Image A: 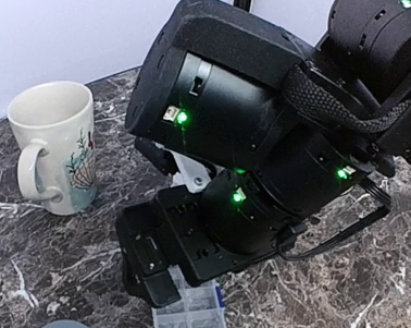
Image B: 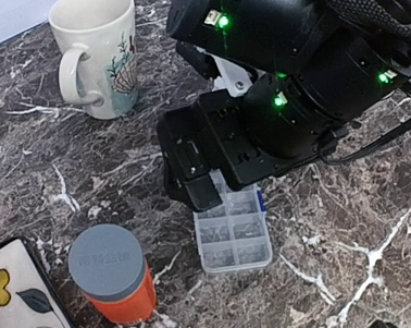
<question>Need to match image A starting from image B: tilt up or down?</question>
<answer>Up</answer>
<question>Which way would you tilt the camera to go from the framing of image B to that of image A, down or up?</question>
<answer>Up</answer>
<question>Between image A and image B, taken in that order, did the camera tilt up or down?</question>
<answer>Down</answer>
